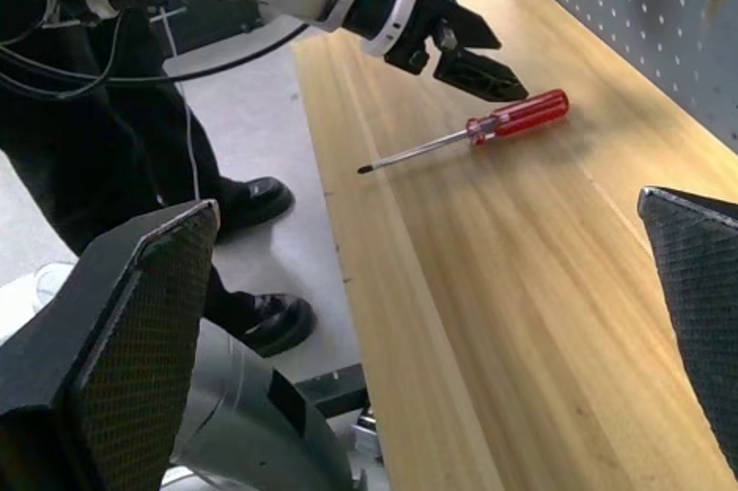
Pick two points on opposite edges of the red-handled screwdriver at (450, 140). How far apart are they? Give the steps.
Physical span ≈ 17.6 cm
Endpoints: (358, 172), (567, 100)
Span in pixels = √((567 − 358)² + (172 − 100)²) = 221 px
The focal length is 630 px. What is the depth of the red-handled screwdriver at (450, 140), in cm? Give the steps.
Distance from the camera = focal length × physical span ÷ span in pixels = 630 × 17.6 ÷ 221 = 50.2 cm
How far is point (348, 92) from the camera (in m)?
0.60
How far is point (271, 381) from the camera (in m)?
0.49
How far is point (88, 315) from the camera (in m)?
0.07
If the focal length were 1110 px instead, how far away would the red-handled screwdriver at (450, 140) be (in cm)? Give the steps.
Distance from the camera = focal length × physical span ÷ span in pixels = 1110 × 17.6 ÷ 221 = 88.4 cm
